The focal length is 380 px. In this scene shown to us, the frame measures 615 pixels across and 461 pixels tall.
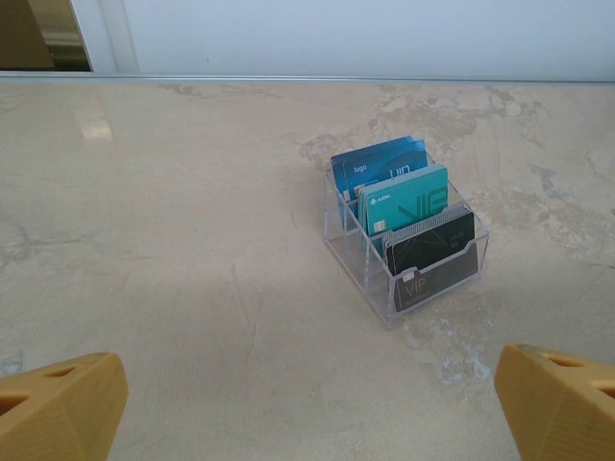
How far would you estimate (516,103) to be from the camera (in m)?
0.541

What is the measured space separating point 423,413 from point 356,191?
165 mm

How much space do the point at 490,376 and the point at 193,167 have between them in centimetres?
31.8

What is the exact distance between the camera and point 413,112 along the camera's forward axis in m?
0.490

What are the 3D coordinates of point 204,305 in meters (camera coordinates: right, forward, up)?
(-0.075, 0.282, -0.059)

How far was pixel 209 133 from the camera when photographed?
0.415 metres

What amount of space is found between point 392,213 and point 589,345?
19.0cm

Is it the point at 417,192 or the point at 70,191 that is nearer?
the point at 417,192

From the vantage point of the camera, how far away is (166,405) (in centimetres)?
23.5

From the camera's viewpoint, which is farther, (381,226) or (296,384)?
(381,226)

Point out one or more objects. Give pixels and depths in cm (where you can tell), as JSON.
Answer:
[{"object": "credit cards", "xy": [404, 206], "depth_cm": 30.1}, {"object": "clear plastic tray", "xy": [370, 283]}]

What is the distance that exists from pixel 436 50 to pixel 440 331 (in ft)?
1.677

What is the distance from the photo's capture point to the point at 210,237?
324mm

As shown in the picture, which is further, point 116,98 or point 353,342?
point 116,98

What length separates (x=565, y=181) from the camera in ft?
1.415

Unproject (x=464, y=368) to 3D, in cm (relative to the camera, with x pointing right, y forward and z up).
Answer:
(11.8, 27.3, -10.3)

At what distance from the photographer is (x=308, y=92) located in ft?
1.621

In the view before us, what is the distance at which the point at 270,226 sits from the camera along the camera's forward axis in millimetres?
339
